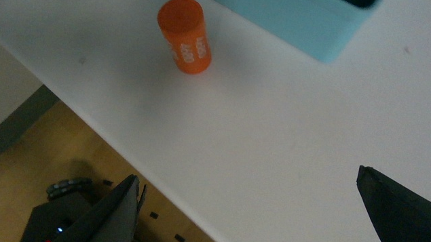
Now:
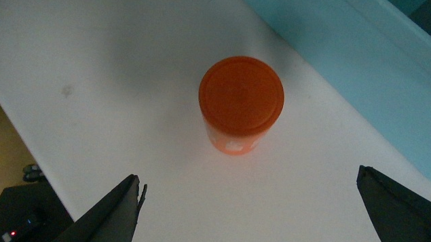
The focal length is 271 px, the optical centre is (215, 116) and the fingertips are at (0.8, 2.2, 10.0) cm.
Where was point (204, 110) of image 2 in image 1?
[161, 25]
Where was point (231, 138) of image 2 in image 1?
[180, 38]
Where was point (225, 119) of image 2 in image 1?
[173, 27]
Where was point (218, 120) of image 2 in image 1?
[170, 28]
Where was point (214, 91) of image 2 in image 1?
[165, 16]
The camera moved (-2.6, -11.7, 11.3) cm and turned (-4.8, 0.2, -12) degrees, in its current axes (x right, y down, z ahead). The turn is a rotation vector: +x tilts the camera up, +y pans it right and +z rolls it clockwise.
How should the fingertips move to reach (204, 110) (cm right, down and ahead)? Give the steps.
Match in image 1: (161, 25)
Lens distortion: small
Corrected for the turn = (161, 25) rotated by (4.8, -0.2, 12) degrees = (181, -11)
Shift in y = -11 − 110 = -121 px
Pixels from centre = -11 − 116 = -127 px
Depth = (focal length × move down − pixels from centre × move ahead) / shift = (271 × (-11.7) − (-127) × 11.3) / (-121) = (-3170.7 − (-1435.1)) / (-121) = -1735.6 / (-121) = 14.3 cm
Right of the camera = (x − centre x) × depth / focal length = (204 − 215) × 14.3 / 271 = -0.6 cm
Down from the camera = (y − centre y) × depth / focal length = (110 − 116) × 14.3 / 271 = -0.3 cm
From the fingertips = (right, down, depth) − fingertips = (-0.6, -0.3, 14.3) − (0.8, 2.2, 10.0) = (-1.4, -2.5, 4.3) cm
Would closing now pinch that exact spot? no
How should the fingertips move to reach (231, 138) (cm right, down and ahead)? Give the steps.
Match in image 1: (180, 38)
Lens distortion: small
Corrected for the turn = (180, 38) rotated by (4.8, -0.2, 12) degrees = (198, 7)
Shift in y = 7 − 138 = -131 px
Pixels from centre = 7 − 116 = -109 px
Depth = (focal length × move down − pixels from centre × move ahead) / shift = (271 × (-11.7) − (-109) × 11.3) / (-131) = (-3170.7 − (-1231.7)) / (-131) = -1939 / (-131) = 14.8 cm
Right of the camera = (x − centre x) × depth / focal length = (231 − 215) × 14.8 / 271 = 0.9 cm
Down from the camera = (y − centre y) × depth / focal length = (138 − 116) × 14.8 / 271 = 1.2 cm
From the fingertips = (right, down, depth) − fingertips = (0.9, 1.2, 14.8) − (0.8, 2.2, 10.0) = (0.1, -1.0, 4.8) cm
Would closing now pinch that exact spot? no
